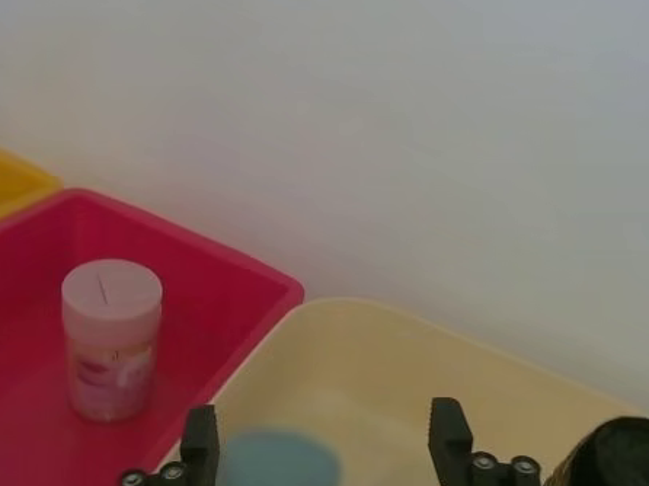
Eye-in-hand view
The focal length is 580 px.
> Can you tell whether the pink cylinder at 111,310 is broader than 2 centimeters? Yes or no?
yes
